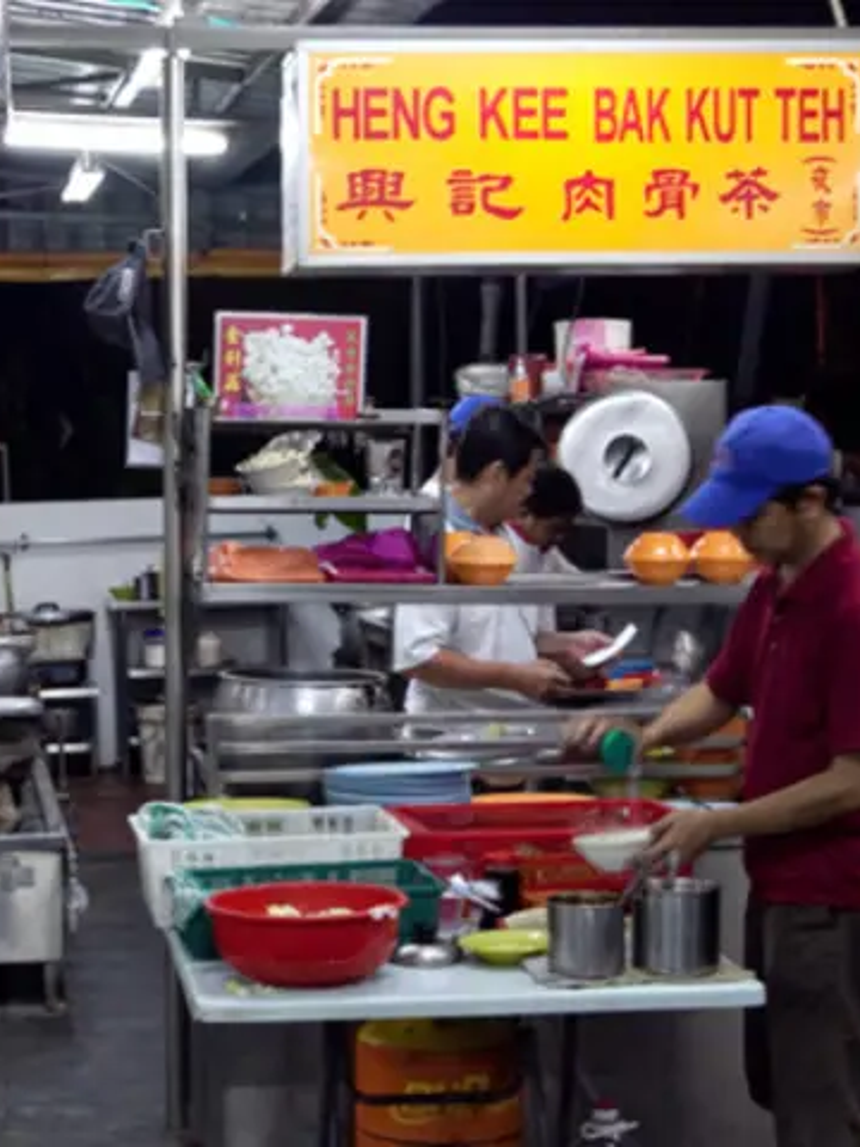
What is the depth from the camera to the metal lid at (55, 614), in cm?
999.2
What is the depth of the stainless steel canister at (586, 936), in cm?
293.8
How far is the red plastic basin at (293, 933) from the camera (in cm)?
288.5
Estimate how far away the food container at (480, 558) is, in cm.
427.7
